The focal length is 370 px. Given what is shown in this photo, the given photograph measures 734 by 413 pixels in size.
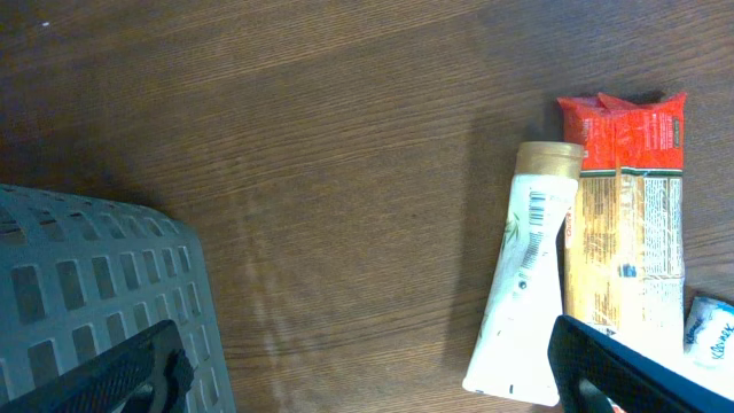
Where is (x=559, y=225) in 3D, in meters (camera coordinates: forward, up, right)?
(0.291, -0.014, 0.149)

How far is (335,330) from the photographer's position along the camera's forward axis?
0.349m

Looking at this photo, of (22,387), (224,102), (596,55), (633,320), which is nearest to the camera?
(22,387)

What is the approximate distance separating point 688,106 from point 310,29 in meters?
0.340

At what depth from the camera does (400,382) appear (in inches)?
13.43

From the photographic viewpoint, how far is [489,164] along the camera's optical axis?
0.332m

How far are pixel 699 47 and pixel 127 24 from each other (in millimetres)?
531

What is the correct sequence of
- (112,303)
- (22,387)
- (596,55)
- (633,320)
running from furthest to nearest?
(596,55)
(633,320)
(112,303)
(22,387)

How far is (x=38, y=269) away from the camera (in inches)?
7.04

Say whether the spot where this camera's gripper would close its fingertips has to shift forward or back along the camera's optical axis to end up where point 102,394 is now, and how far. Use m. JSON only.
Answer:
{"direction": "back", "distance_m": 0.026}

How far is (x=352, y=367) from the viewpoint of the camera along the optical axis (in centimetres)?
34.7

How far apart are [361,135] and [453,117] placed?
0.279 ft

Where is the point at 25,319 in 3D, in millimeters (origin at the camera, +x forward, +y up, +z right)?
(167, -51, -155)

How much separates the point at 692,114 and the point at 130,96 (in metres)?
0.521

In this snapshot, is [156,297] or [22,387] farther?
[156,297]

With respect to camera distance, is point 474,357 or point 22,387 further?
point 474,357

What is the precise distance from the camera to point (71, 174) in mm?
382

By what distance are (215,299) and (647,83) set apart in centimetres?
43.9

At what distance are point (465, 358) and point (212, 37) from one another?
38.9 cm

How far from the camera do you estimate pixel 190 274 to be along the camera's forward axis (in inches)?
12.68

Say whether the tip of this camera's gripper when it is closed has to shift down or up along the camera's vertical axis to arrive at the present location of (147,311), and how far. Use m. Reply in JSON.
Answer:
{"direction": "down", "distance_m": 0.036}

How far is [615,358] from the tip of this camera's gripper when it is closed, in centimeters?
5.5

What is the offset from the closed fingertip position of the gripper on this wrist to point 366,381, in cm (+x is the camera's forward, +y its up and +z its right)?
(25.0, -12.8, -0.1)

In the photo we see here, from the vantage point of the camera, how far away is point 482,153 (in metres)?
0.333

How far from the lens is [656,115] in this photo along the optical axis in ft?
0.932

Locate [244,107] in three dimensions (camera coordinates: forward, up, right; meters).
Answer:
(0.360, 0.097, -0.120)

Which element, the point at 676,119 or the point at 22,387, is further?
the point at 676,119
